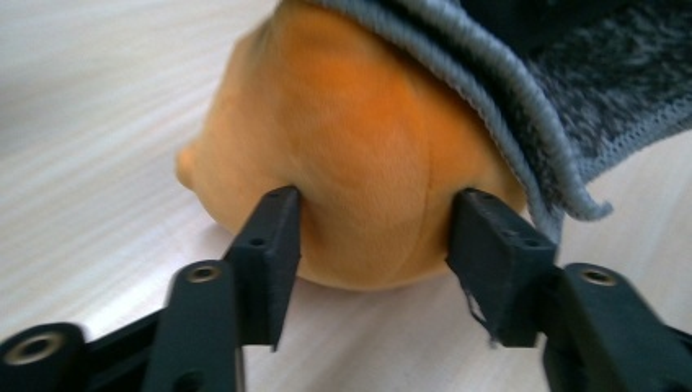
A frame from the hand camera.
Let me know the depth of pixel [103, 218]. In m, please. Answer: Estimated at 0.169 m.
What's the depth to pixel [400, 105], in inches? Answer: I'd estimate 4.0 in.
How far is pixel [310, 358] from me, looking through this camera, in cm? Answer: Depth: 14.2 cm.
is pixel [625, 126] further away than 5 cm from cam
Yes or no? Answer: yes
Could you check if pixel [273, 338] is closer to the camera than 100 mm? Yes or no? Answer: yes
